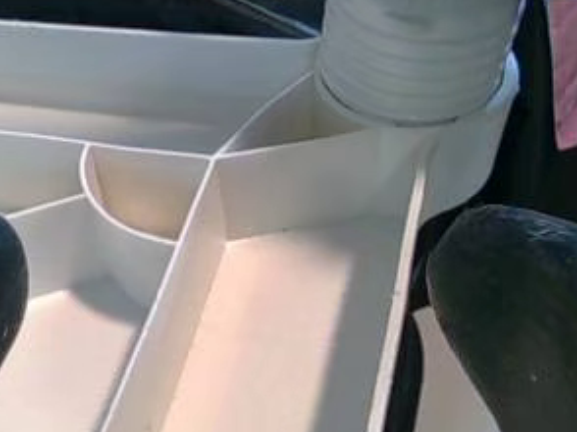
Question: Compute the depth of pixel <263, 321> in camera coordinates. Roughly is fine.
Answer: 21 centimeters

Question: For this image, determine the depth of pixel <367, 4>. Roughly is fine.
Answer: 21 centimeters

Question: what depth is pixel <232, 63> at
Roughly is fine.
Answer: 26 centimeters

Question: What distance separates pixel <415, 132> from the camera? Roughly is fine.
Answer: 23 centimeters

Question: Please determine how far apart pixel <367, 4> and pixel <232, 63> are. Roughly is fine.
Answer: 6 centimeters

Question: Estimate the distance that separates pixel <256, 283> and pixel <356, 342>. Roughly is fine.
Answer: 3 centimeters

